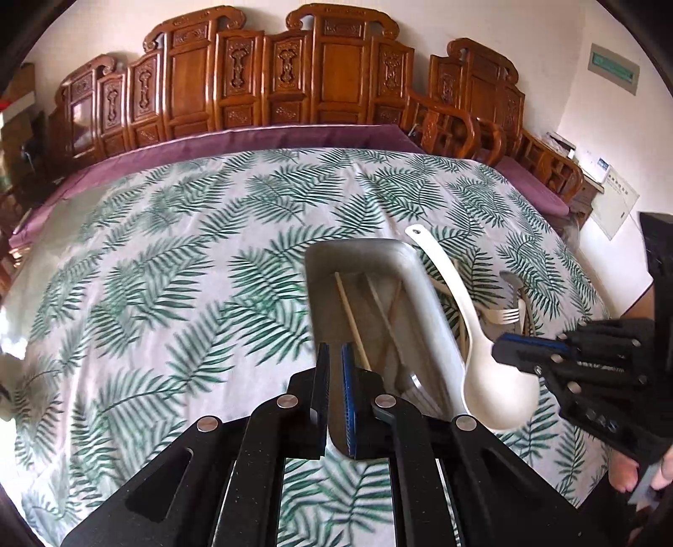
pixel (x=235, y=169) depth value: 0.462m.
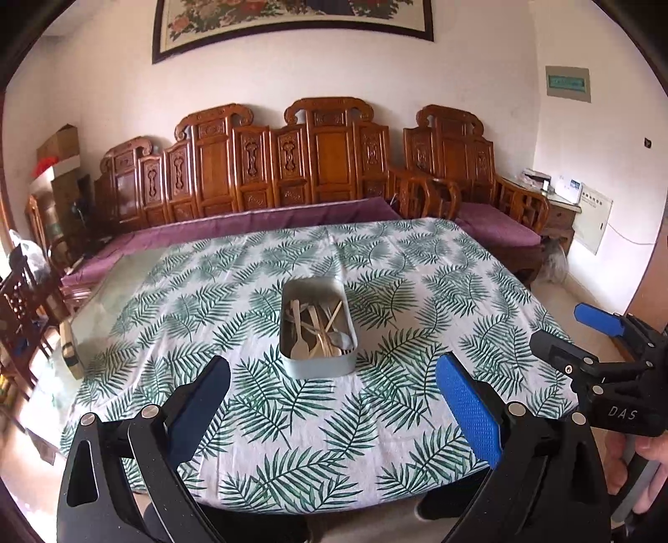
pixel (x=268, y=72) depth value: 1.093m.
